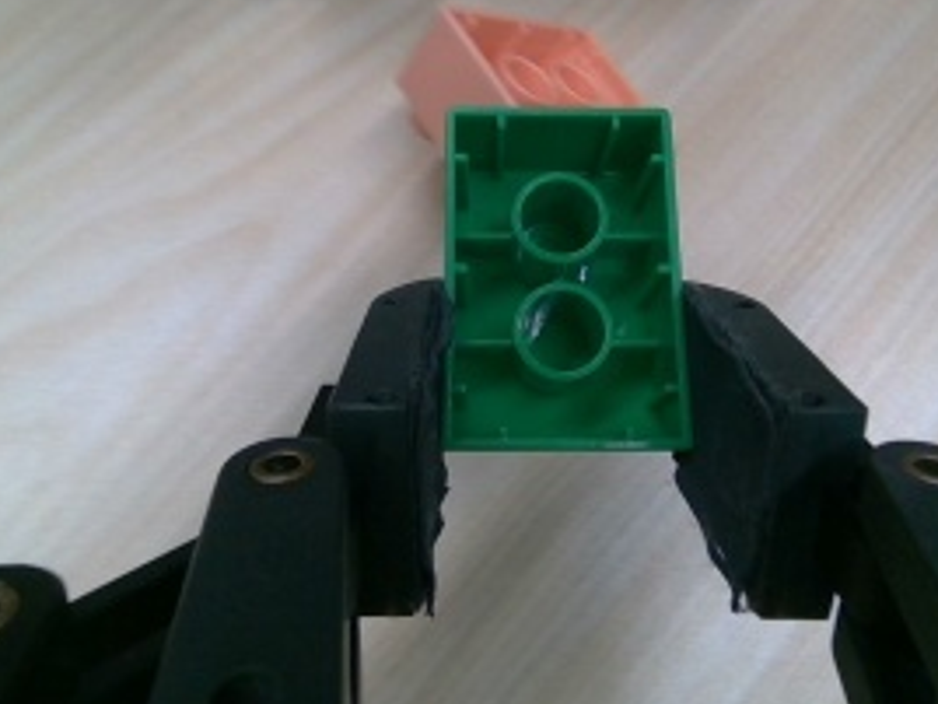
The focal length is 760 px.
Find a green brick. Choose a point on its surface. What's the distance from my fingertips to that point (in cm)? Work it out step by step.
Where the fingertips would meet: at (561, 359), depth ≈ 11.4 cm
Green brick: at (575, 232), depth ≈ 12.0 cm
Ahead = object depth − fingertip depth = 12.0 − 11.4 = 0.6 cm
Right of the fingertips ≈ 0.3 cm
Down from the fingertips ≈ -1.9 cm
Total distance = √(ahead² + right² + down²) = √(0.6² + 0.3² + (-1.9)²) = 2.0 cm
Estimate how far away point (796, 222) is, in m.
0.169
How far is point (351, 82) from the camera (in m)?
0.178
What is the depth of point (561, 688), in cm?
13.5
